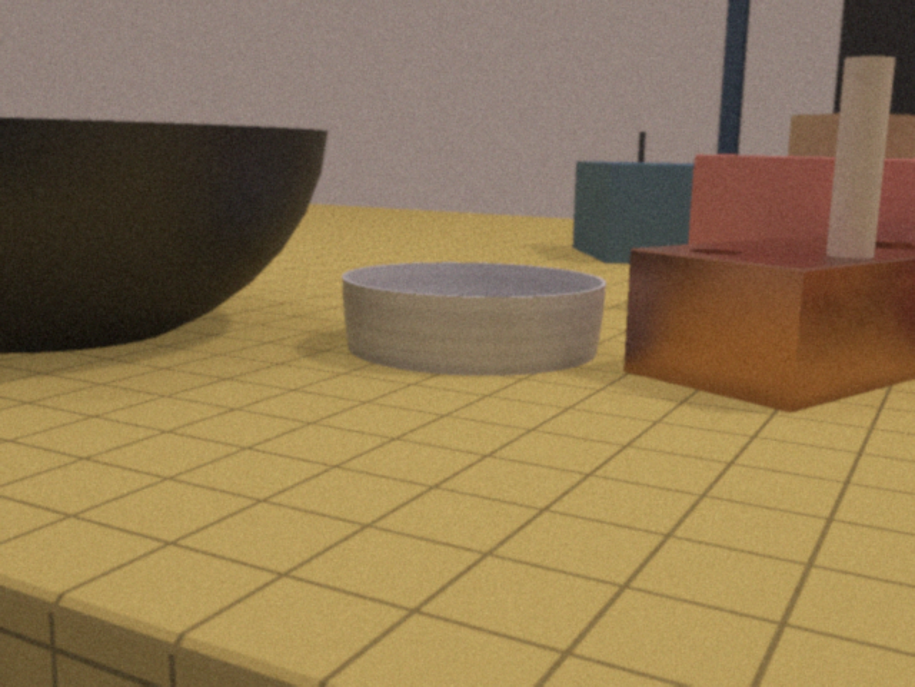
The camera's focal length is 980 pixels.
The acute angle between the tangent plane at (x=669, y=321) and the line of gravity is 0 degrees.
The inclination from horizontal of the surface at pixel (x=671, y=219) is 90 degrees.
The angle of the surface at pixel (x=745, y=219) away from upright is 0 degrees.
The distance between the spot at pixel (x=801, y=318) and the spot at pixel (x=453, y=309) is 9.2 centimeters.
